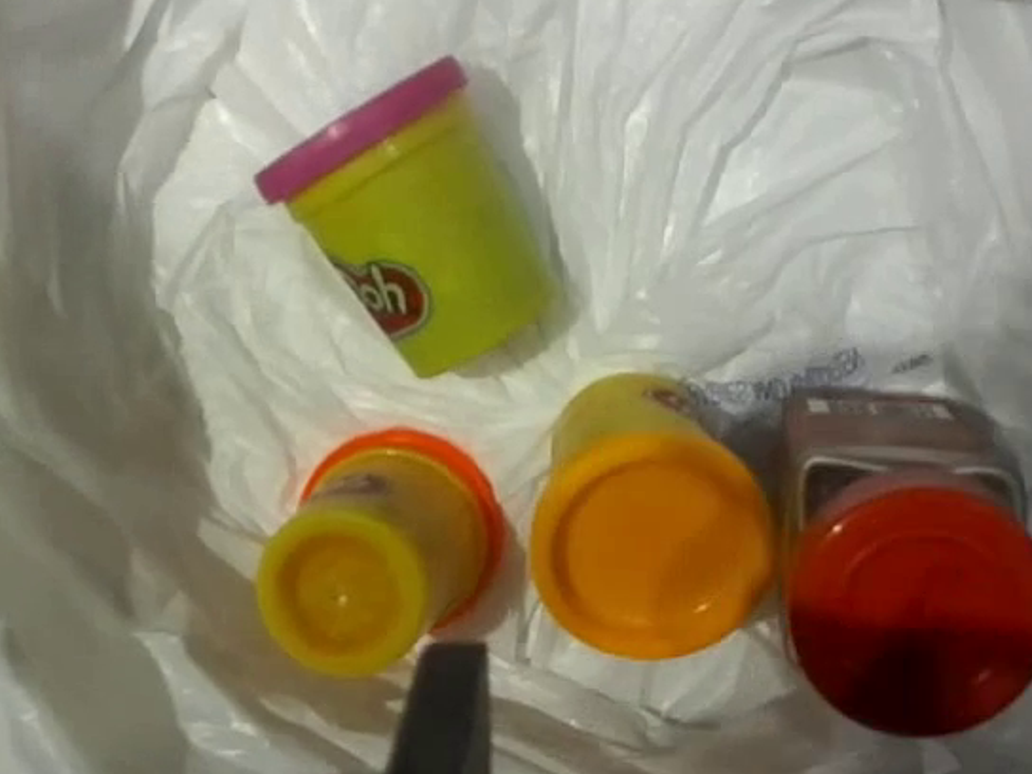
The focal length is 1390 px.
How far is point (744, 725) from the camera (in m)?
0.34
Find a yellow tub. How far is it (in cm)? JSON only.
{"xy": [353, 568], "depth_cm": 29.2}
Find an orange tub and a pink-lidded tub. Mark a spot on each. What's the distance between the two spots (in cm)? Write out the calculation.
Orange tub: pixel (655, 537), depth ≈ 27.7 cm
Pink-lidded tub: pixel (429, 226), depth ≈ 28.6 cm
Offset across the image ≈ 7.9 cm
Depth offset = 28.6 - 27.7 = 0.9 cm
Total distance = sqrt(offset across the image^2 + depth offset^2) = sqrt(7.9^2 + 0.9^2) = 8.0 cm
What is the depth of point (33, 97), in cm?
30.2
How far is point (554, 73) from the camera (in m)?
0.31
